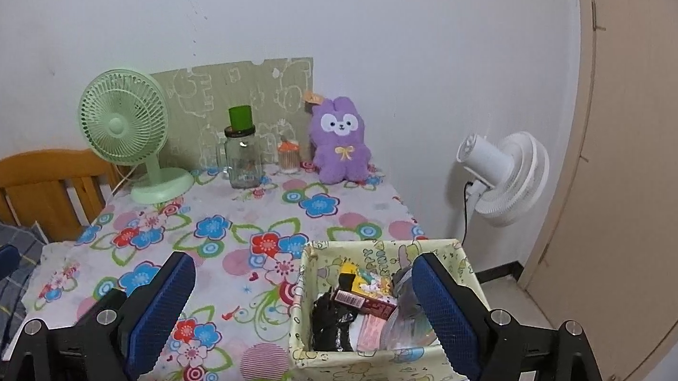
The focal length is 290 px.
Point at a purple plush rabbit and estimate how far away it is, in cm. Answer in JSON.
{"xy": [343, 157], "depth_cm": 67.0}
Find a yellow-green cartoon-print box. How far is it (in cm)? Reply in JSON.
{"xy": [417, 367], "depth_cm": 21.1}
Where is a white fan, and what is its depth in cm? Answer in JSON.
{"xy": [509, 172], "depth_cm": 65.9}
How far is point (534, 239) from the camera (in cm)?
105.9
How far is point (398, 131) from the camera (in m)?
0.810
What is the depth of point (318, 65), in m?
0.716
